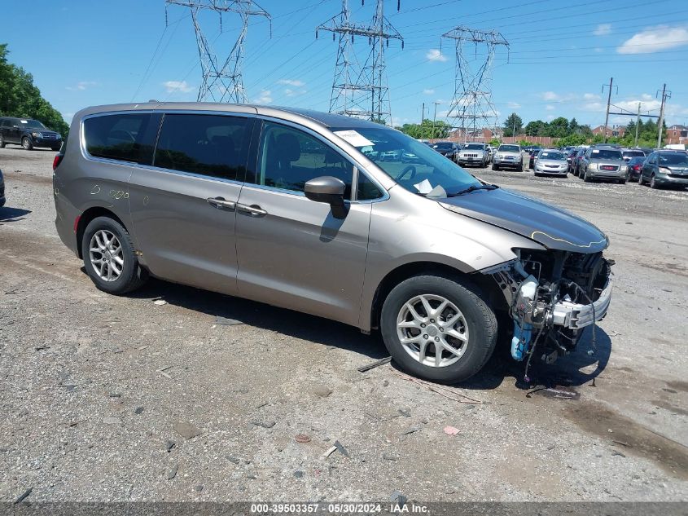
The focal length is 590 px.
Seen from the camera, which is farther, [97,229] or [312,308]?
[97,229]

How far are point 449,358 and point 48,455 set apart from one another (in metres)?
2.64

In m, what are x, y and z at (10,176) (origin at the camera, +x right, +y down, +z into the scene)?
(-9.70, -2.37, 17.09)

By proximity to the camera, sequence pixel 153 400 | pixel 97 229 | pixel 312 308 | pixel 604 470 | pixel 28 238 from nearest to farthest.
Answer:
pixel 604 470, pixel 153 400, pixel 312 308, pixel 97 229, pixel 28 238

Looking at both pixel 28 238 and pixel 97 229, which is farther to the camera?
pixel 28 238

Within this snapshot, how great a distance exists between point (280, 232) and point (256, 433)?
1.71 meters

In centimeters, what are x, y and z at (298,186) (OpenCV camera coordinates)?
(-37, -58, 475)

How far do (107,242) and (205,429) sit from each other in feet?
9.96

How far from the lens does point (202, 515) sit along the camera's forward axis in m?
2.84

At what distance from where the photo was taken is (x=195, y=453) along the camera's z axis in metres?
3.35

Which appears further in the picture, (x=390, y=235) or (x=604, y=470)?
(x=390, y=235)

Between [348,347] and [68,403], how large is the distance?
2186mm

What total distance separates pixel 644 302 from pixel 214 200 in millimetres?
4965

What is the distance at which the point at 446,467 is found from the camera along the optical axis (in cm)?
331

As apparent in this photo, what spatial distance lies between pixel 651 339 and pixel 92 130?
5.94m

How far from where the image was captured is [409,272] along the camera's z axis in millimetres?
4375

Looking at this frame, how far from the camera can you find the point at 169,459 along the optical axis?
3.29 meters

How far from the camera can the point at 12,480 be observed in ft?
9.98

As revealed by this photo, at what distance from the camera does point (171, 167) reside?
5.47m

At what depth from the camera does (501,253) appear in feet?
13.0

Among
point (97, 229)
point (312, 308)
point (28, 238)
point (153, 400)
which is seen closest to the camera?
point (153, 400)

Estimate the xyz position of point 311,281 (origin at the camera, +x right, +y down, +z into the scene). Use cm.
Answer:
(-26, 19, 468)

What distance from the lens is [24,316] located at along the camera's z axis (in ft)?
17.6
